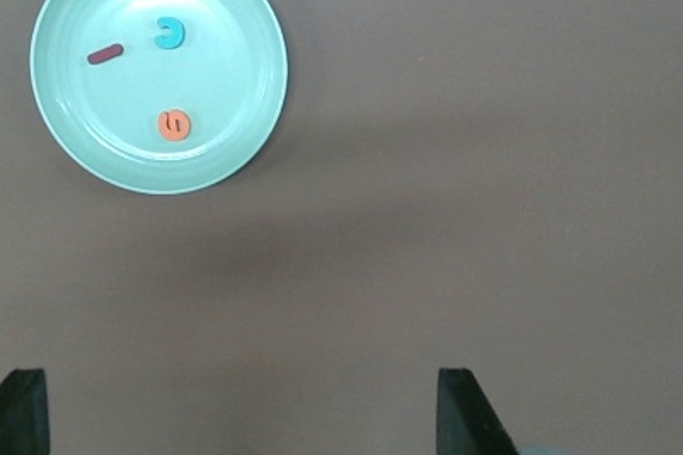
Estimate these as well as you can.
**Question:** What's the distance from my viewpoint to the green plate at <157, 45> in millimeters?
**Answer:** approximately 523 mm

**Question:** Give me the side offset to the green plate at <157, 45>, measured from the fingertips. [millimeters]
**Answer:** left 92 mm

**Question:** Find how much the green plate at <157, 45> is above or below the end effector axis, per the wrist camera. [millimeters]
**Answer:** up 100 mm

